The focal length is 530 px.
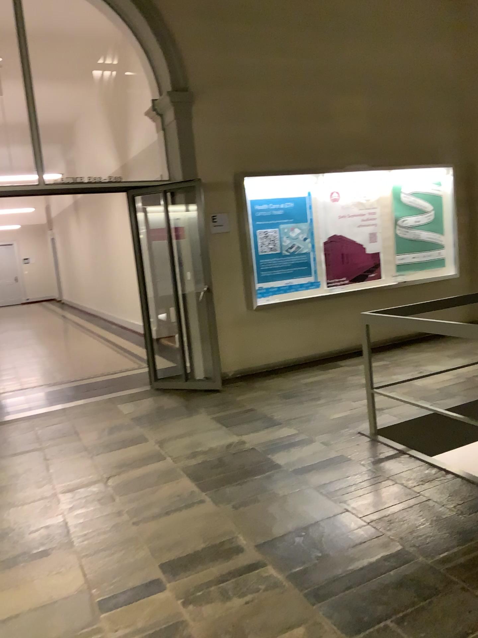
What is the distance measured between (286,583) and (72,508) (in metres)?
1.45

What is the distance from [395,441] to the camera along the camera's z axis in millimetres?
3682

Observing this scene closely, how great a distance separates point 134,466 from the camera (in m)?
3.65

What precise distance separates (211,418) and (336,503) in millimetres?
1779

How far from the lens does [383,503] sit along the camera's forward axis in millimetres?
2854

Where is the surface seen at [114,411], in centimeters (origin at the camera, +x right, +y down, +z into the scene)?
(-113, 91, 487)

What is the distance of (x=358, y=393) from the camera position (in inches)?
191

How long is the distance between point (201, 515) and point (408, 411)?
2.14 meters

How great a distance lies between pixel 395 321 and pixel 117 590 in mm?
2381

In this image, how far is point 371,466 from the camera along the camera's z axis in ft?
10.9

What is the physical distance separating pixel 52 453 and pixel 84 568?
5.36 ft

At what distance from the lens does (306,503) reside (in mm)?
2932

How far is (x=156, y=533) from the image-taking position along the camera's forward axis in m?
2.77

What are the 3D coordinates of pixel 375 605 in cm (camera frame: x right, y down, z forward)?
(54, 116, 209)

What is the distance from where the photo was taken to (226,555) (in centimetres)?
251

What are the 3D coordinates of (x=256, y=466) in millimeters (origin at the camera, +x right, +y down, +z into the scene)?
(122, 1014, 3490)

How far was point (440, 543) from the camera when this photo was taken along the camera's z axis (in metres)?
2.45
